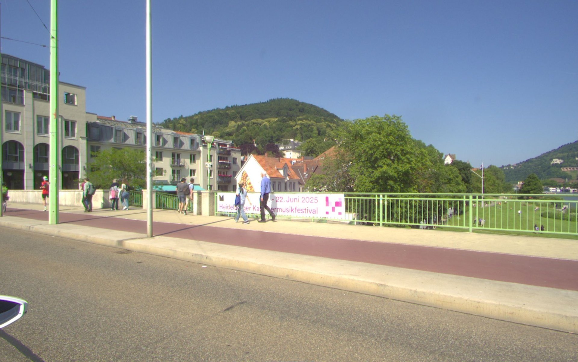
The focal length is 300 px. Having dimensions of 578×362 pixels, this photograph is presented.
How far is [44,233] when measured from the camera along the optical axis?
9.95m

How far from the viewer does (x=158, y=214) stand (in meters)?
13.8

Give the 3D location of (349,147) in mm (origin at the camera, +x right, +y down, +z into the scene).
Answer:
(7048, -4321, 34436)

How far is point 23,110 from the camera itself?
35519 mm

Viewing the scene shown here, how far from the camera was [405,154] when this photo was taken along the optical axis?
102 ft

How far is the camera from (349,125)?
1353 inches

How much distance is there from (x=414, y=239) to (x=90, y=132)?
158 feet

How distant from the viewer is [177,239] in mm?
7740

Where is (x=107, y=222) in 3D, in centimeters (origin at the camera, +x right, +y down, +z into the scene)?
(-696, 131, 1127)

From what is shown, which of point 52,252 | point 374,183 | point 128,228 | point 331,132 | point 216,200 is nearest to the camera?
point 52,252

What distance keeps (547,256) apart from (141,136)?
5194 cm

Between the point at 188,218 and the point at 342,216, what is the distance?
6.42 meters

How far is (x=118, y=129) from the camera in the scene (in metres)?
45.3

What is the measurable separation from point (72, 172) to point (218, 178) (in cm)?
2313

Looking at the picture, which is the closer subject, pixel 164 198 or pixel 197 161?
pixel 164 198

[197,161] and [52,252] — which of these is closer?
[52,252]

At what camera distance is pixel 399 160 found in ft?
96.7

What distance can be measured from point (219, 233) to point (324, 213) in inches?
151

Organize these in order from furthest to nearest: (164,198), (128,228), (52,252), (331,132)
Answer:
1. (331,132)
2. (164,198)
3. (128,228)
4. (52,252)

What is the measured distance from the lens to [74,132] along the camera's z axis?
40.2m

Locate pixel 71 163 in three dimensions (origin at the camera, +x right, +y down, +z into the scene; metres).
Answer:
(-29.25, -2.95, 39.75)

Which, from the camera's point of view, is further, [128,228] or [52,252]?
[128,228]

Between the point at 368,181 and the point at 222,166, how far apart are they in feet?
120
